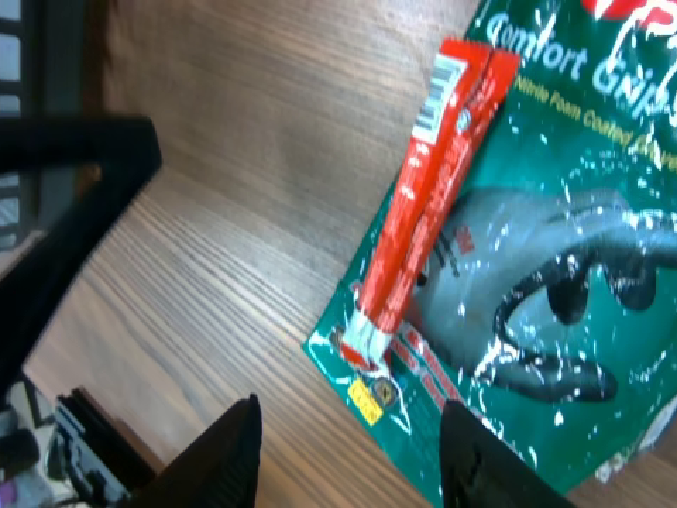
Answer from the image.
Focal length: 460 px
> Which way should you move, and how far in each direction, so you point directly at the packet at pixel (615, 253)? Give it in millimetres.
right 82 millimetres / up 12 millimetres
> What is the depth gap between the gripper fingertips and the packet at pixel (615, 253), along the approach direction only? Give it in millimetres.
57 millimetres
